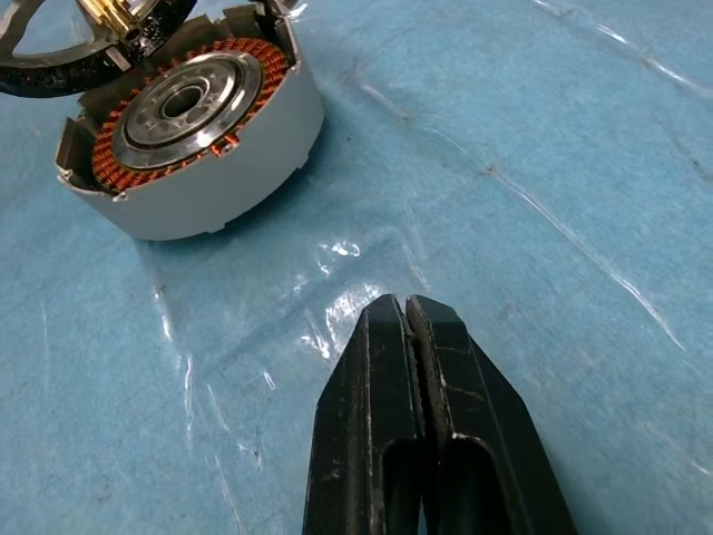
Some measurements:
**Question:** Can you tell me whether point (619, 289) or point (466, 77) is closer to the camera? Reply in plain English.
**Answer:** Point (619, 289) is closest.

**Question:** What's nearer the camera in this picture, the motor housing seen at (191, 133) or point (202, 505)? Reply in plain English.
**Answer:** Pretty sure it's point (202, 505).

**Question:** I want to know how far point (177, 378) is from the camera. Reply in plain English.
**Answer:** Roughly 12.8 centimeters from the viewpoint.

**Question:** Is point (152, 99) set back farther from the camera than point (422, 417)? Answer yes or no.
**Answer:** Yes

